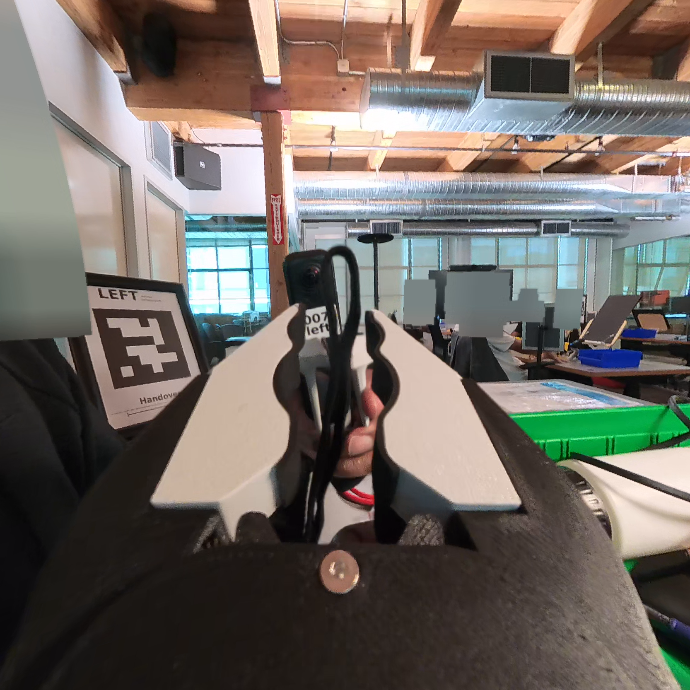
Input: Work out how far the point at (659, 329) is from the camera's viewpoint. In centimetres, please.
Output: 430.1 cm.
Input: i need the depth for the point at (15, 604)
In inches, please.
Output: 7.4 in.
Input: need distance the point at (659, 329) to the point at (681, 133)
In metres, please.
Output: 2.384 m.
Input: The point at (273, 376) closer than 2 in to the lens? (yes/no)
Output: No.
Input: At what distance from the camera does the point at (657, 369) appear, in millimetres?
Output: 2187 mm.
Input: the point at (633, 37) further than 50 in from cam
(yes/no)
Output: Yes.
